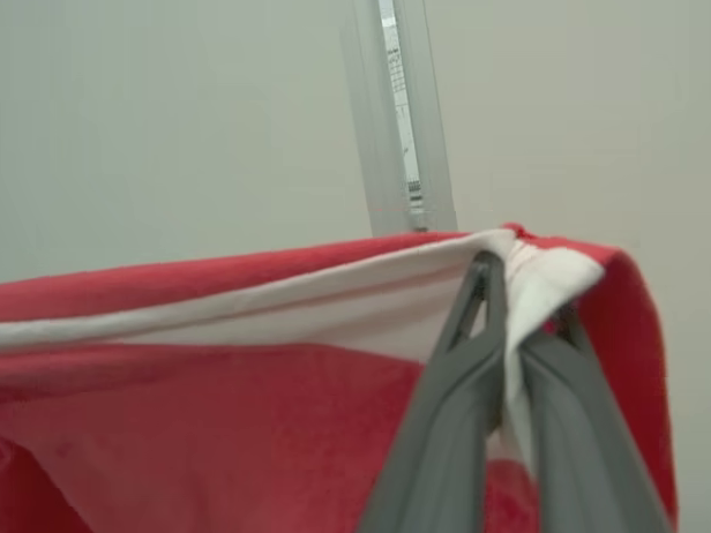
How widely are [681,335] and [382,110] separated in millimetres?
329

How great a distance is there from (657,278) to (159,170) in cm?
51.3

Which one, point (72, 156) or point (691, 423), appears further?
point (72, 156)

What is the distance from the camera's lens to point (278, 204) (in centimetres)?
59.1

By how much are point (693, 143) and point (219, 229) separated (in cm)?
46.4

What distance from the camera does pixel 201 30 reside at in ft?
1.98

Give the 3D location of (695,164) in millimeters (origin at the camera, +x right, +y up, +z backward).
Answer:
(268, 80, -402)

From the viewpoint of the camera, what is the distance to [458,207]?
50.3 cm

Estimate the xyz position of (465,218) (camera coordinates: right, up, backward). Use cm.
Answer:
(9.8, 4.2, -50.0)

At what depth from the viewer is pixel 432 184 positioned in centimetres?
51.3

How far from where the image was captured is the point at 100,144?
68.4 centimetres

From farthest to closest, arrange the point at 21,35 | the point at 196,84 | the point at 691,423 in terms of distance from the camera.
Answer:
the point at 21,35, the point at 196,84, the point at 691,423

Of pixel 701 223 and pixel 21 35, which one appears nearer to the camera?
pixel 701 223

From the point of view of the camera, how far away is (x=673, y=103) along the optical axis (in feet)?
1.32

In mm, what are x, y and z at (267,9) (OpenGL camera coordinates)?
(-85, 249, -564)

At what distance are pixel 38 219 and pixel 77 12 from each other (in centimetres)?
24.1

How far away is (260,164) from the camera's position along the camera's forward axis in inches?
23.42

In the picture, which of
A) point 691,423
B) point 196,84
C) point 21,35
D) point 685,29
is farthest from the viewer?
point 21,35

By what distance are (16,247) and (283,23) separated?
0.44 metres

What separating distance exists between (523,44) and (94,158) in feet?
1.60

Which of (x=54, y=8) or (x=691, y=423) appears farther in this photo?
(x=54, y=8)

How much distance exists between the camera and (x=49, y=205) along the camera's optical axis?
0.73 metres

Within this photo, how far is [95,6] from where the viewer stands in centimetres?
65.6
